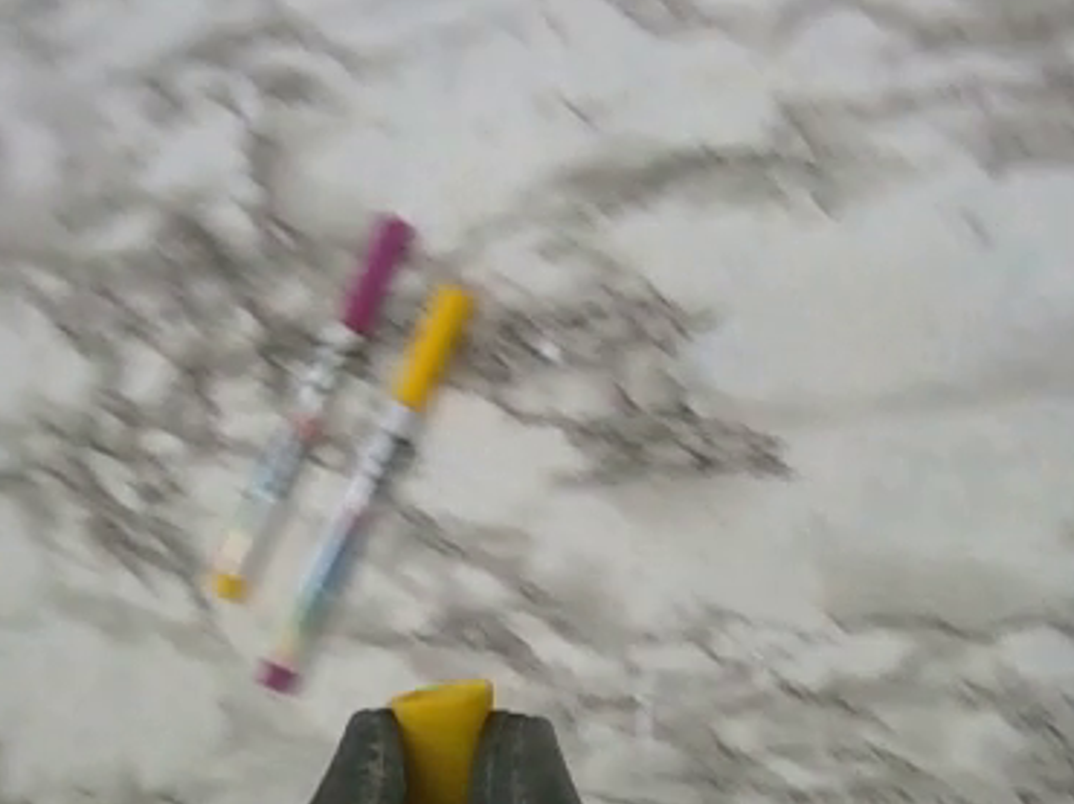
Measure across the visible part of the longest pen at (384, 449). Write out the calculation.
Actual size ~ 14.2 cm
Opposite edges: (274, 689), (459, 288)
Size in the image = sqrt((459 - 274)**2 + (689 - 288)**2) = 442 px
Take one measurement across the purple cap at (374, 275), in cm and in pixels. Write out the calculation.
Actual size ~ 4.2 cm
Opposite edges: (351, 330), (399, 218)
Size in the image = sqrt((399 - 351)**2 + (330 - 218)**2) = 122 px
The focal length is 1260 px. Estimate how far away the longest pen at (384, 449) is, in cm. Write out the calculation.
Depth = focal length * actual size / size in the image = 1260 * 14.2 / 442 = 40.5 cm
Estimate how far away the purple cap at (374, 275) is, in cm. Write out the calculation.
Depth = focal length * actual size / size in the image = 1260 * 4.2 / 122 = 43.4 cm
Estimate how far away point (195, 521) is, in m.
0.44
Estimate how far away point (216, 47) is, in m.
0.52
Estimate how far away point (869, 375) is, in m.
0.34
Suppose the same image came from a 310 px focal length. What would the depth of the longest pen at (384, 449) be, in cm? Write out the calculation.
Depth = focal length * actual size / size in the image = 310 * 14.2 / 442 = 10.0 cm
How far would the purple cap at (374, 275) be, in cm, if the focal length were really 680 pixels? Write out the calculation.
Depth = focal length * actual size / size in the image = 680 * 4.2 / 122 = 23.4 cm
